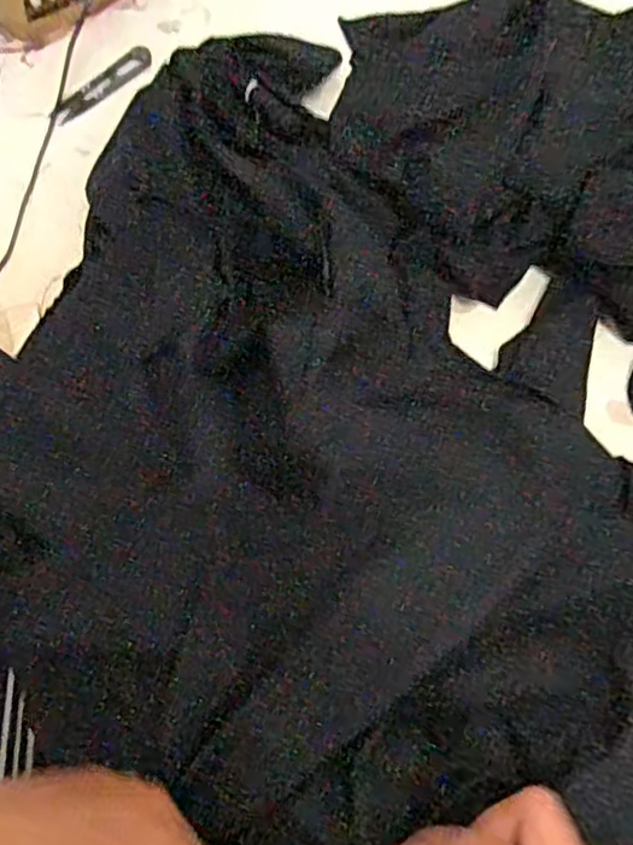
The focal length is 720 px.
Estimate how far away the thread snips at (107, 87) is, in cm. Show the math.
Endpoints: (58, 119), (150, 50)
Actual size ≈ 10.1 cm
Size in the image = sqrt((150 - 58)^2 + (119 - 50)^2) = 115 px
Depth = focal length * actual size / size in the image = 720 * 10.1 / 115 = 63.2 cm
